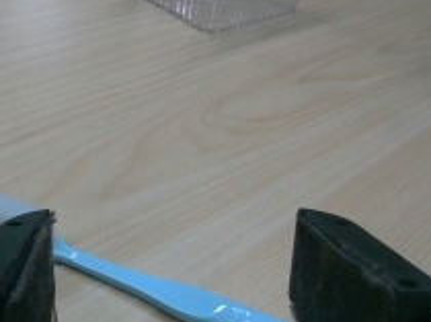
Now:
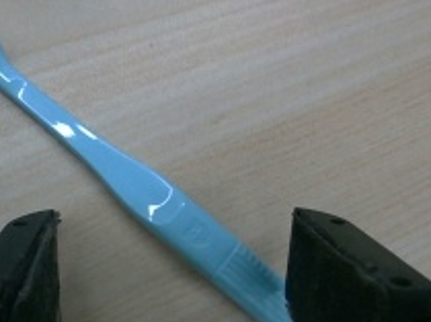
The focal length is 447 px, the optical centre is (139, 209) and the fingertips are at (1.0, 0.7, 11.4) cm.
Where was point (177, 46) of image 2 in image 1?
[177, 216]
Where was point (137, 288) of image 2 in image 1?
out of view
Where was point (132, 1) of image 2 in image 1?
[137, 201]
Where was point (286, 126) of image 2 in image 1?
[278, 238]
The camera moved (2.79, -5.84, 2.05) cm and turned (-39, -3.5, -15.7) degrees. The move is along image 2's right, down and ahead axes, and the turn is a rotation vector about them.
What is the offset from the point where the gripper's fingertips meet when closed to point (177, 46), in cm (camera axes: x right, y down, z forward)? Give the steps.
In image 1: (177, 216)
Lens distortion: small
With the camera's turn undone = (177, 216) rotated by (39, 3.5, 15.7) degrees = (265, -118)
Parallax in y = -118 - 46 = -164 px
Pixels from centre = -118 - 209 = -327 px
Depth = (focal length * move down - pixels from centre * move ahead) / parallax = (447 * (-5.84) - (-327) * 2.05) / (-164) = (-2610.48 - (-670.35)) / (-164) = -1940.13 / (-164) = 11.8 cm
Right of the camera = (x - centre x) * depth / focal length = (177 - 139) * 11.8 / 447 = 1.0 cm
Down from the camera = (y - centre y) * depth / focal length = (46 - 209) * 11.8 / 447 = -4.3 cm
From the fingertips = (right, down, depth) - fingertips = (1.0, -4.3, 11.8) - (1.0, 0.7, 11.4) = (0.0, -5.0, 0.4) cm
Is that point where the fingertips would close? no
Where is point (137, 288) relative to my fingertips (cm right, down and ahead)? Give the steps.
In image 1: out of view, so can't triangulate
Estimated depth ≈ 11.5 cm
Right of the camera = (x - centre x) * depth / focal length = (137 - 139) * 11.5 / 447 = -0.1 cm
Down from the camera = (y - centre y) * depth / focal length = (288 - 209) * 11.5 / 447 = 2.0 cm
From the fingertips = (right, down, depth) - fingertips = (-0.1, 2.0, 11.5) - (1.0, 0.7, 11.4) = (-1.1, 1.3, 0.1) cm
Is that point where the fingertips would close? maybe
